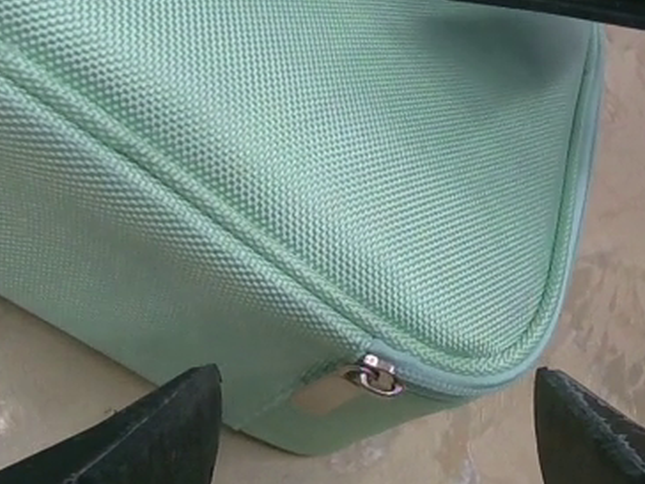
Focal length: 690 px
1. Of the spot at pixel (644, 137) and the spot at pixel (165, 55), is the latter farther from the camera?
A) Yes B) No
B
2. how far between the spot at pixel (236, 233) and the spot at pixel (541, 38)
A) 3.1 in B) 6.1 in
B
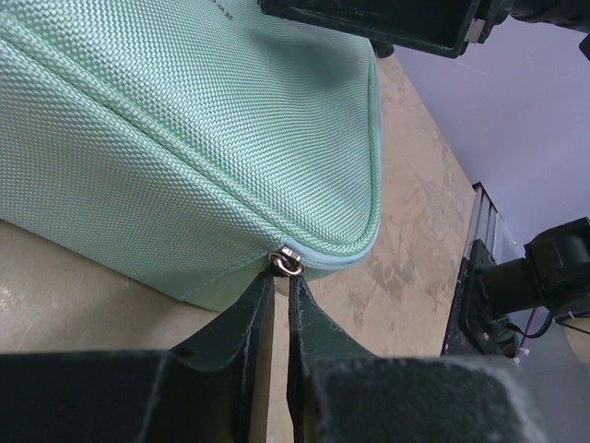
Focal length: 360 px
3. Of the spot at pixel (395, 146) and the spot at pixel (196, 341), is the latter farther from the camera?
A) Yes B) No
B
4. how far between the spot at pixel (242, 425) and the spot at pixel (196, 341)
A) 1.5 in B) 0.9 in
B
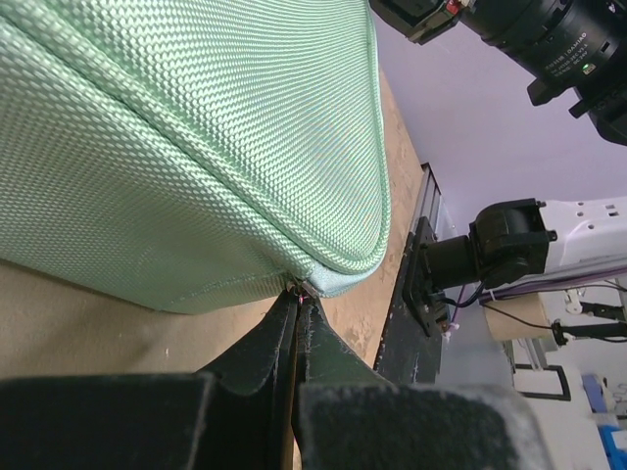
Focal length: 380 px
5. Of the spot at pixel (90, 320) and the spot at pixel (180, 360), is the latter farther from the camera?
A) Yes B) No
A
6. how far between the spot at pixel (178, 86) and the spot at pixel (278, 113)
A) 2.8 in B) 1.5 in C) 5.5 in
B
